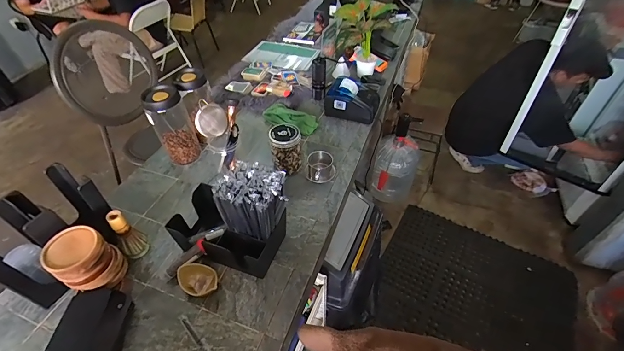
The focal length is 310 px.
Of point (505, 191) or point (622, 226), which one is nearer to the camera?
point (622, 226)

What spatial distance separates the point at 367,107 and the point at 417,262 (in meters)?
1.12

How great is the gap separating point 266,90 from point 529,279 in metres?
1.78

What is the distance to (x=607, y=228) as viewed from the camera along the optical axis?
1.60 metres

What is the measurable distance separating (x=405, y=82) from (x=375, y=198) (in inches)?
46.96

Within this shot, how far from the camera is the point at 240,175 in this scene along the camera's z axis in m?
0.64

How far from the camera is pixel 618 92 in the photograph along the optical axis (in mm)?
1874

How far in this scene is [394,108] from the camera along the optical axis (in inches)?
104.42

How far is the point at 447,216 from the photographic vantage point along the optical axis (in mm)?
2081

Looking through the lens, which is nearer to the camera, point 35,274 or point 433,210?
point 35,274

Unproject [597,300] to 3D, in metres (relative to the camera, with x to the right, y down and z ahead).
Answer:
(1.495, 0.655, 1.629)

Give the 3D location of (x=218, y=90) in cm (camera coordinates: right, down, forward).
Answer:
(-38.6, -35.2, 128.1)

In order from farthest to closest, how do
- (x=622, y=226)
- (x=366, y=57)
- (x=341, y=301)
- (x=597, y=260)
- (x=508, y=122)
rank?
(x=508, y=122), (x=597, y=260), (x=622, y=226), (x=366, y=57), (x=341, y=301)

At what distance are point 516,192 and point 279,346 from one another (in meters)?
2.22

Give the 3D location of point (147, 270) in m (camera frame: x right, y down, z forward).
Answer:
(-0.389, 0.226, 0.738)

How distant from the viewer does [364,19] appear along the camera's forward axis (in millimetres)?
1277

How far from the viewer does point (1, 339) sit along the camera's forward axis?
642mm

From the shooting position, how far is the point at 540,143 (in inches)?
78.89

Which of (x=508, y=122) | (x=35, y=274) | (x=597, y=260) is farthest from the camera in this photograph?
(x=508, y=122)

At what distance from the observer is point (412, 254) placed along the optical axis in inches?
73.58

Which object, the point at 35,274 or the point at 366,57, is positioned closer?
the point at 35,274

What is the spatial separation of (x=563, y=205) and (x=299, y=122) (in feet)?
6.59

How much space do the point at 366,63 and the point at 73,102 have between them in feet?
3.97
